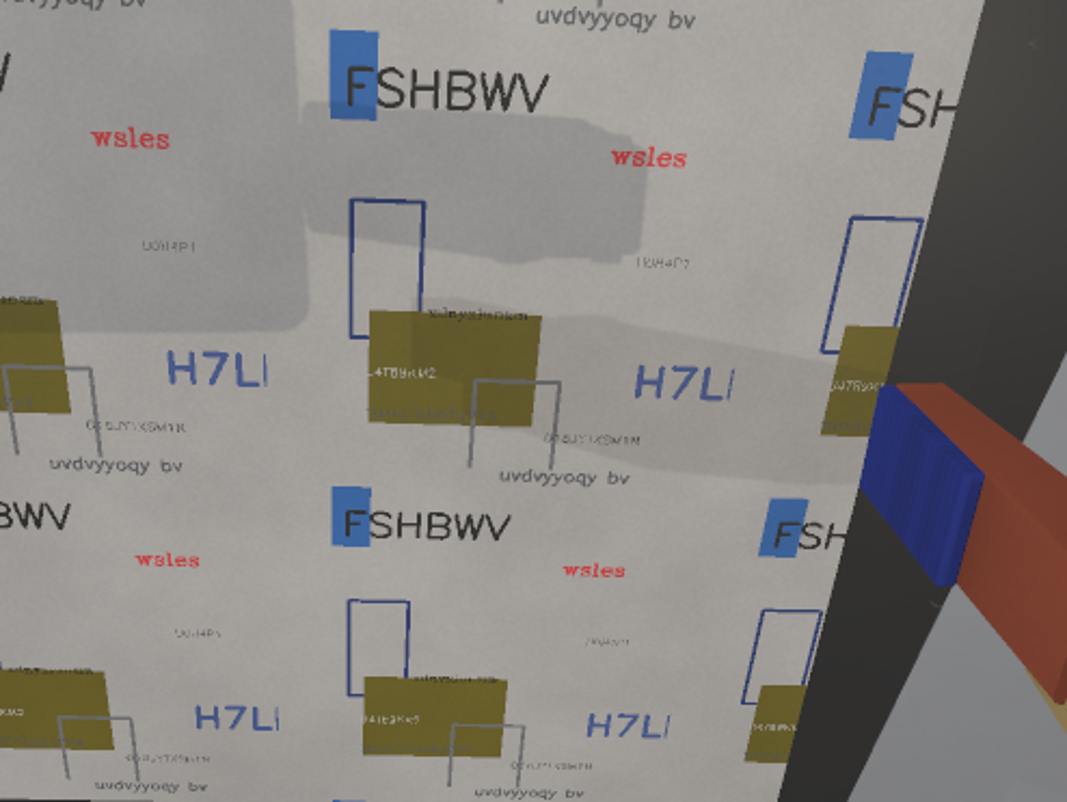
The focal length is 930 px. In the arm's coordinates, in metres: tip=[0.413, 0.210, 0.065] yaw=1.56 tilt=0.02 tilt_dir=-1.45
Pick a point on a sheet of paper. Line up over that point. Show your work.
Sheet of paper: pixel (335, 206)
Where the gripper would land: (415, 253)
Offset right in the picture ≈ -0.013 m
Offset up in the picture ≈ 0.009 m
Picture right, in the arm's axes = (cos(yaw), sin(yaw)) = (cos(1.56), sin(1.56)) = (0.011, 1.000)
Picture up, in the arm's axes = (-sin(yaw), cos(yaw)) = (-1.000, 0.011)
Move = offset right × picture right + offset up × picture up = -0.013 × (0.011, 1.000) + 0.009 × (-1.000, 0.011) = (-0.009, -0.013) m
Target = tip + move = (0.413, 0.210) + (-0.009, -0.013) = (0.404, 0.197) m
Distance to move = √((-0.009)² + (-0.013)²) = 0.016 m
Lined up before moving (within 0.02 m)? 0.016 < 0.02, so yes
